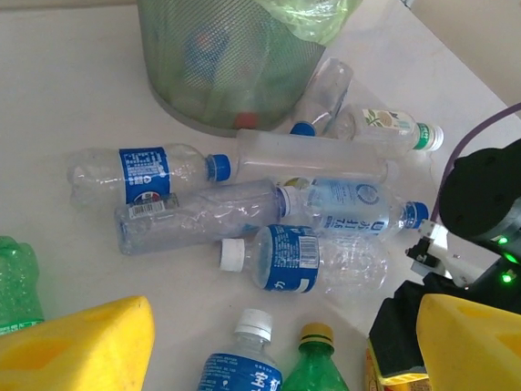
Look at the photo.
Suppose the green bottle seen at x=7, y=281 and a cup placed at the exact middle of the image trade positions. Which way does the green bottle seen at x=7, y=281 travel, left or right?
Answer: Right.
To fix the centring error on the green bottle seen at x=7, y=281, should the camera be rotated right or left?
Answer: Left.
